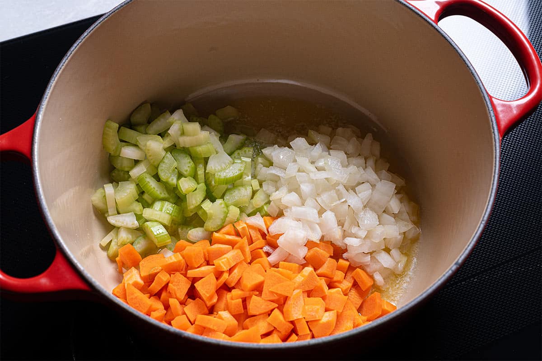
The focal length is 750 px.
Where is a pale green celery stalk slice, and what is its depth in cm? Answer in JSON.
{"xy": [111, 138], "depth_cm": 43.8}
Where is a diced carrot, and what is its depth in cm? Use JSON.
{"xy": [294, 306], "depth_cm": 38.0}
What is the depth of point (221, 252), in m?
0.403
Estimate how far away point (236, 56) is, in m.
0.471
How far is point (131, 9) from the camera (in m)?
0.414
